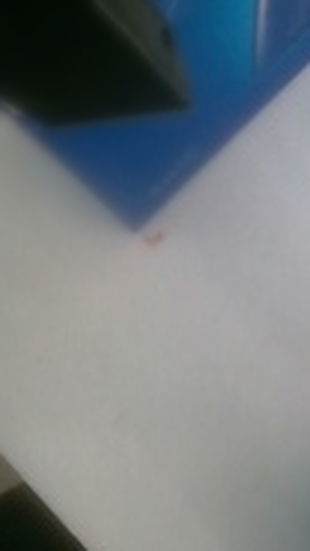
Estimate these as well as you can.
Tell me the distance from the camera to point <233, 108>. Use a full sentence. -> The image puts point <233, 108> at a depth of 12.9 inches.
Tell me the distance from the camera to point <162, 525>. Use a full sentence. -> Relative to the camera, point <162, 525> sits at a depth of 13.2 inches.
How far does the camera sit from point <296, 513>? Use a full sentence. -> From where the picture was taken, point <296, 513> is about 12.7 inches away.
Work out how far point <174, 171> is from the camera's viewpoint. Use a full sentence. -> Along the camera's viewing axis, point <174, 171> is 13.1 inches out.
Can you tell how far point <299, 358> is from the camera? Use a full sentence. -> Seen from the camera, point <299, 358> lies at a depth of 13.2 inches.
